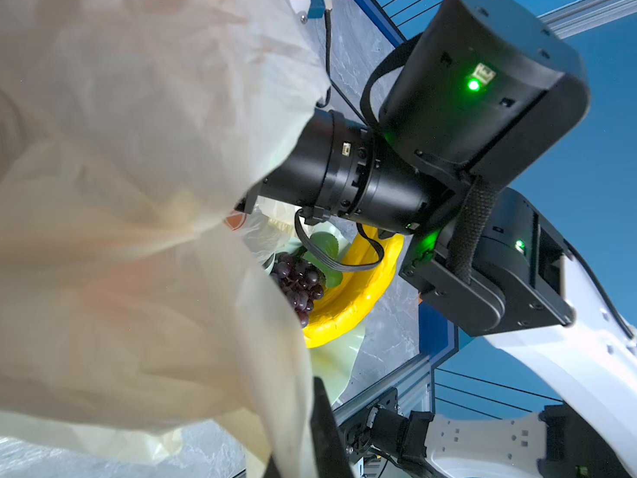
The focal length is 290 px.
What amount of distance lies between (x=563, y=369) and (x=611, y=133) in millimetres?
666

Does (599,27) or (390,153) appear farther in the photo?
(599,27)

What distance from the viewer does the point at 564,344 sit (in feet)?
0.564

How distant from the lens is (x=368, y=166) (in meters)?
0.157

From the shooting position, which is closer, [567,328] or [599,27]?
[567,328]

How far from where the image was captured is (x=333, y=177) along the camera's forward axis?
0.154 meters

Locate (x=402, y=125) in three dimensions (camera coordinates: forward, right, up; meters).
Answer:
(0.132, 0.038, 0.048)

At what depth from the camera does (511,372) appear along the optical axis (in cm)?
69.8

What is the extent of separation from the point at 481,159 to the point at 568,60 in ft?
0.138

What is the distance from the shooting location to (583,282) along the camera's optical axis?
0.191m

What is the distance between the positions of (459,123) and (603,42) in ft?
2.606

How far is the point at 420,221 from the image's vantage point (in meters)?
0.173

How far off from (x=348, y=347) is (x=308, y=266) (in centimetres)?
14.7

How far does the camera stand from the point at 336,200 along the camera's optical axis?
16.3 centimetres

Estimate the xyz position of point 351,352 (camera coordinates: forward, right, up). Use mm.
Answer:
(426, 46, -152)

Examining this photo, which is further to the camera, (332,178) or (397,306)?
(397,306)

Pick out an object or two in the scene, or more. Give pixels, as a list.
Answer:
- plastic bag (83, 199)

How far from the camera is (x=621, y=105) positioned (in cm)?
59.3
